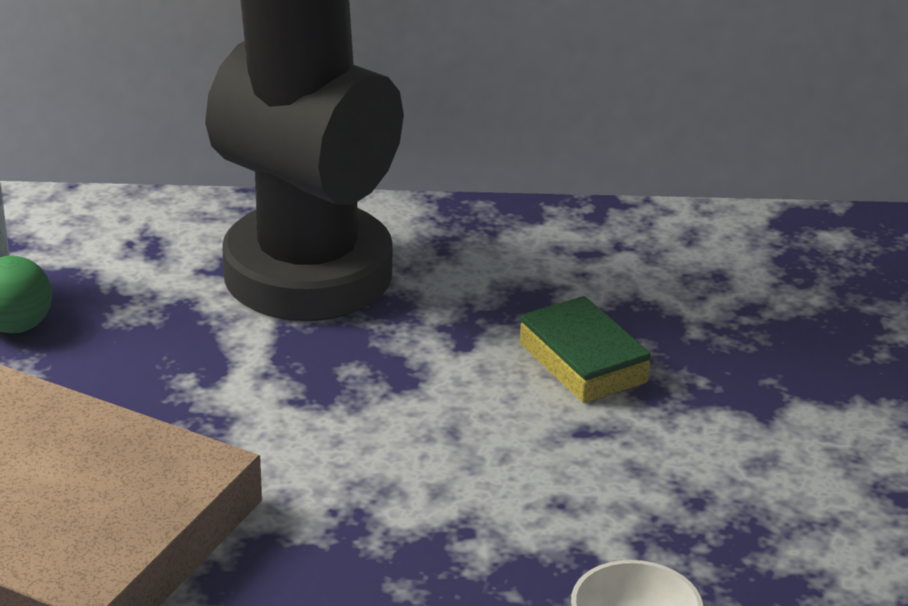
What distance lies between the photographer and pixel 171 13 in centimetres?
154.1

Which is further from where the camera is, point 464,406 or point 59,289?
point 59,289

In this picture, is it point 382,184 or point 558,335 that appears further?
point 382,184

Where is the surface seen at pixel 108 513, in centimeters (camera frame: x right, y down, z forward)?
(-21.3, 13.0, 120.3)

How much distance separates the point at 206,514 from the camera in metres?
1.212

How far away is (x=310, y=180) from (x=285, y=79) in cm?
7.5

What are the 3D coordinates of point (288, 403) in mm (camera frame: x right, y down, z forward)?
(-116, 71, 1370)

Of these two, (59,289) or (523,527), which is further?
(59,289)

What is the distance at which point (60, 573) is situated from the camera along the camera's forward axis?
1.155m

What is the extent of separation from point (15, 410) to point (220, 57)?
395 mm

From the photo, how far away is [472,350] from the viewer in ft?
4.694

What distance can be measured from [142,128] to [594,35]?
37.6cm

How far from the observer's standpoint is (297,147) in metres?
1.381

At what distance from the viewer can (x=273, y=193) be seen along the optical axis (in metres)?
1.432

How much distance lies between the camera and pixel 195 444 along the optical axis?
4.146 feet

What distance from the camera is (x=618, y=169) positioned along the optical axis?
1.615 meters

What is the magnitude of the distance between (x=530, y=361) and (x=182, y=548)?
33.4cm

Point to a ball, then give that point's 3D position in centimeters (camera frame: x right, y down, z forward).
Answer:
(23,294), at (-31.0, -0.6, 140.2)
